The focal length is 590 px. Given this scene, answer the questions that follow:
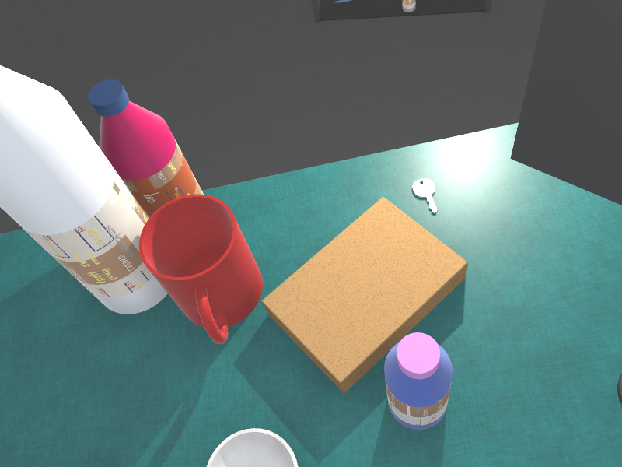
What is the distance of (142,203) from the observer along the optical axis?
0.57 meters

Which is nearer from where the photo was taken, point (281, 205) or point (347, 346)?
point (347, 346)

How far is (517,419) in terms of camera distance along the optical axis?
48.9cm

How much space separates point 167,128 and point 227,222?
4.01 inches

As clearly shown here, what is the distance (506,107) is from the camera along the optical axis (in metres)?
1.84

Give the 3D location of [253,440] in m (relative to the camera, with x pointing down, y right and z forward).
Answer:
(0.177, -0.049, 0.501)

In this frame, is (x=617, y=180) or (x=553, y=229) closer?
(x=617, y=180)

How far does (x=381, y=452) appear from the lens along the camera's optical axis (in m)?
0.49

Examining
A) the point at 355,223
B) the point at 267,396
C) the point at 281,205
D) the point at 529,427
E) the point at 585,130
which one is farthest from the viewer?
the point at 281,205

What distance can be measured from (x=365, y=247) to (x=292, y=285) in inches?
3.08

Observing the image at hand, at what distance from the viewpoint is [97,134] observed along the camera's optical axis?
205.0 cm

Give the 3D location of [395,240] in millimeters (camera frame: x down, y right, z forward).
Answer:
(7, 80, 558)

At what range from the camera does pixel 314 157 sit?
1851 millimetres

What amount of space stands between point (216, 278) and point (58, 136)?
0.17 metres

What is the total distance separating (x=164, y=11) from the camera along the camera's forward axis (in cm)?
236.2

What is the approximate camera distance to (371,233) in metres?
0.57

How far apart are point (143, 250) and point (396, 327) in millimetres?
231
